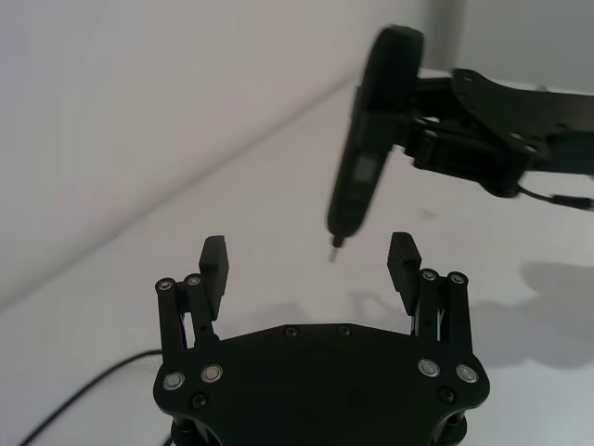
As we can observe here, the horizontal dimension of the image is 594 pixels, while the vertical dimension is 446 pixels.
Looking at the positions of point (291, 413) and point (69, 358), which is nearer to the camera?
point (291, 413)

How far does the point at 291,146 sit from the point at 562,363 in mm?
546

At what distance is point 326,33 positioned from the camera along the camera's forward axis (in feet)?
2.346

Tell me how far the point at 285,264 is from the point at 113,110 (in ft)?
0.936

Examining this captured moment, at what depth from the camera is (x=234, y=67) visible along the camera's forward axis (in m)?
0.566

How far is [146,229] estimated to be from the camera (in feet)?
1.767

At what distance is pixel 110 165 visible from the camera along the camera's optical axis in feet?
1.503

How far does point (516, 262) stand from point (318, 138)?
427mm

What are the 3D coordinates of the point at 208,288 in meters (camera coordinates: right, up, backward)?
(-0.038, -0.028, -0.158)

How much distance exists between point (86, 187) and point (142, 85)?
145mm

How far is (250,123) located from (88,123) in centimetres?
26.7

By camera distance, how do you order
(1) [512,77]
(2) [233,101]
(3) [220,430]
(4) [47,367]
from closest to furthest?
(3) [220,430], (4) [47,367], (2) [233,101], (1) [512,77]

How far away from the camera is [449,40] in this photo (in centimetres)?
105.8

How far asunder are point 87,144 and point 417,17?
3.092 ft

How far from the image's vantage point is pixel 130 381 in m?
0.376

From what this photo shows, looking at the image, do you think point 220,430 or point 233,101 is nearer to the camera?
point 220,430

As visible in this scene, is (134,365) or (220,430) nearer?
(220,430)

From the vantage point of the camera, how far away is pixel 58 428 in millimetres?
337

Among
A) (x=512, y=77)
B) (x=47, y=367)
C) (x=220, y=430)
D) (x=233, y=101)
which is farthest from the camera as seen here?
(x=512, y=77)

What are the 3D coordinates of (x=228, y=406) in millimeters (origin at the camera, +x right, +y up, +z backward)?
(-19, -51, -102)

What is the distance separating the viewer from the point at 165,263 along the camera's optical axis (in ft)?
1.620

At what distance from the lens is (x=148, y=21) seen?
444mm

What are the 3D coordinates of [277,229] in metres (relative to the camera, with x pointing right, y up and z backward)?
(-0.028, -0.008, -0.538)
